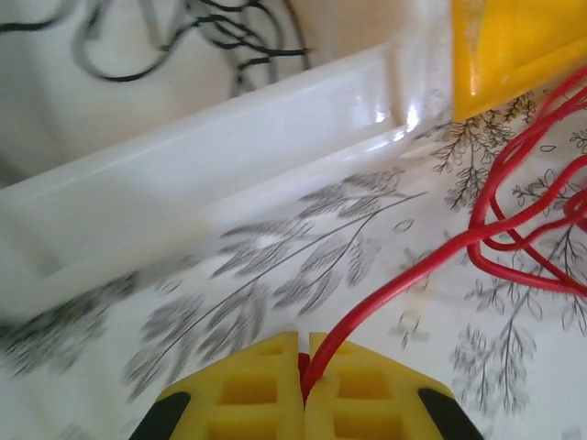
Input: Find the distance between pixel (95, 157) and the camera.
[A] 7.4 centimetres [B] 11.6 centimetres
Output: A
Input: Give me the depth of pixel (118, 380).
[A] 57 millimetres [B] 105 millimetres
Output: B
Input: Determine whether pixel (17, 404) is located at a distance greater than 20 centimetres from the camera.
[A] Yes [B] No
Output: B
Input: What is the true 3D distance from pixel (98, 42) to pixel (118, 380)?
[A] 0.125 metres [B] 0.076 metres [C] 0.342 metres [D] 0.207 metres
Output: A
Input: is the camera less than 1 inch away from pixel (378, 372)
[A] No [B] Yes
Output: A
